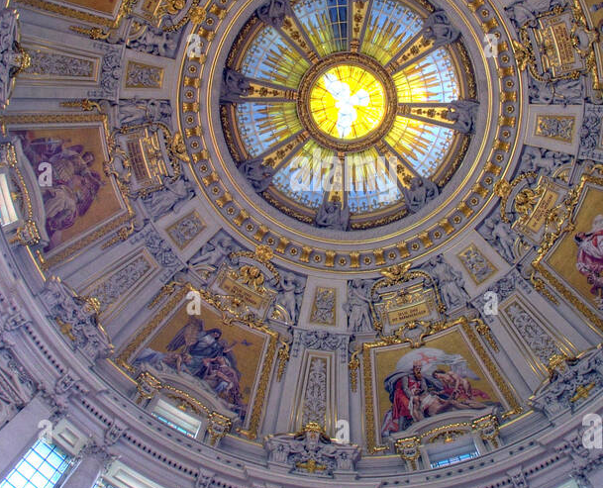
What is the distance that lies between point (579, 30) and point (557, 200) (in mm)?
6430

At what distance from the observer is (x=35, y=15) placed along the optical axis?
30.9 m

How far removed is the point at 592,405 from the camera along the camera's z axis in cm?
3141

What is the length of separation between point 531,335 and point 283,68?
14461mm

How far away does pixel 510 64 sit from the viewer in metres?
35.3

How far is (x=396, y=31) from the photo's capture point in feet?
121

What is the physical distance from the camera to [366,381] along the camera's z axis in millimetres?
35275

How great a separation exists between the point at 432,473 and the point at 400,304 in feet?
24.5

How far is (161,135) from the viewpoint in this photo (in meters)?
35.4

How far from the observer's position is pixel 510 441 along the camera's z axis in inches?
1268

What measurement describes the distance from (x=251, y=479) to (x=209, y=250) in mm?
9626

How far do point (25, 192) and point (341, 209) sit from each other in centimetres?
1283

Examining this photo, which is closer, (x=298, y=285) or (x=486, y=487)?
(x=486, y=487)

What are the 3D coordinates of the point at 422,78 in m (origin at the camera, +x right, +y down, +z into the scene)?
(4.95, -6.76, 37.29)

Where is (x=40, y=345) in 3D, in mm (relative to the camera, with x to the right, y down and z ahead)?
(-8334, 3253, 29941)

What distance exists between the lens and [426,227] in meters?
36.9

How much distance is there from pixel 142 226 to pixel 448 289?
1199cm

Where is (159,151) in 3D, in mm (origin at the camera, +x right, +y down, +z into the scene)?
(-5385, -3524, 35369)

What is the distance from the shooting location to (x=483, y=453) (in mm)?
31985

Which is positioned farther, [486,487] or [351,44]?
[351,44]
